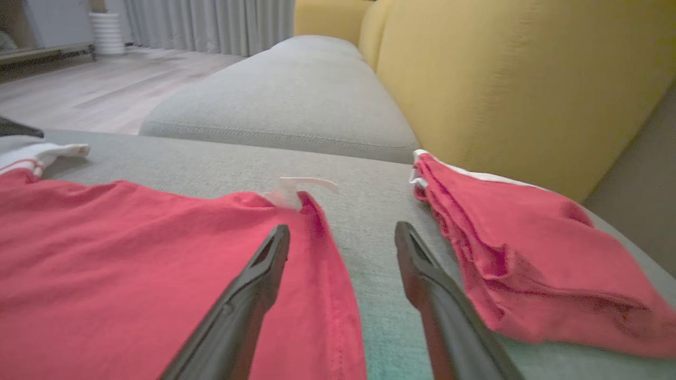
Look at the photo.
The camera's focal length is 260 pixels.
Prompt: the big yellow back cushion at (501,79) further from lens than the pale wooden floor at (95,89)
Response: No.

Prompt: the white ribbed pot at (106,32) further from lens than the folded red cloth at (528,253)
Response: Yes.

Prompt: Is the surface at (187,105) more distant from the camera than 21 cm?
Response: Yes.

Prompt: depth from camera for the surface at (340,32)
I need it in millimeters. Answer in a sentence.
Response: The camera sees the surface at (340,32) at a depth of 2237 mm.

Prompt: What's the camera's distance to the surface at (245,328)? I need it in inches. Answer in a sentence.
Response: Measured from the camera, the surface at (245,328) is 2.6 in away.

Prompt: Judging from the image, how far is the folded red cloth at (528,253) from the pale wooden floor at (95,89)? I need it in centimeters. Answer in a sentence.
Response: The vector from the folded red cloth at (528,253) to the pale wooden floor at (95,89) has a length of 232.4 cm.

